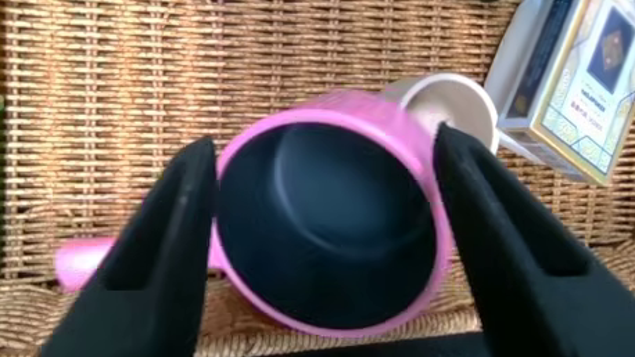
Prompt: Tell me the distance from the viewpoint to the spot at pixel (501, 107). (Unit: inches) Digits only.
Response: 8.7

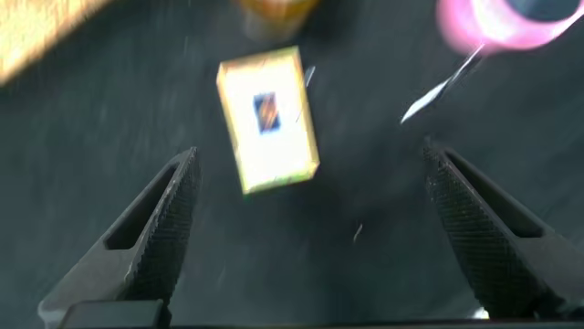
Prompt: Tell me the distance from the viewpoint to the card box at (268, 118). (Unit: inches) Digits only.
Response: 9.4

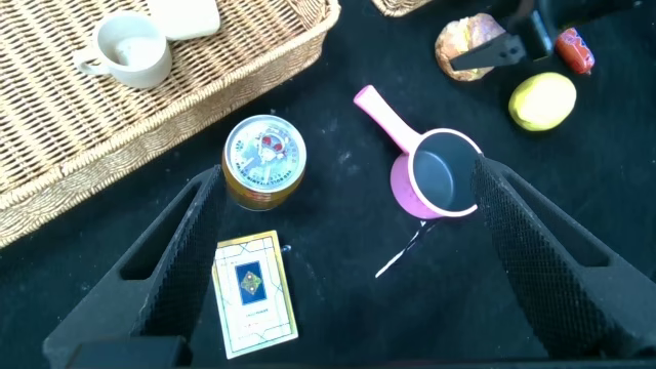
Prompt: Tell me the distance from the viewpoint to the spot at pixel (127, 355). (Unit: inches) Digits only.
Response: 2.2

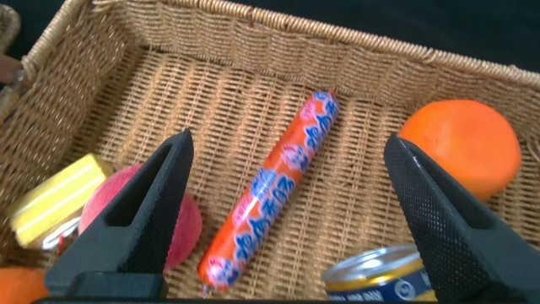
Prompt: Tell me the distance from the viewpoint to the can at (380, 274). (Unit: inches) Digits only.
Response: 6.4

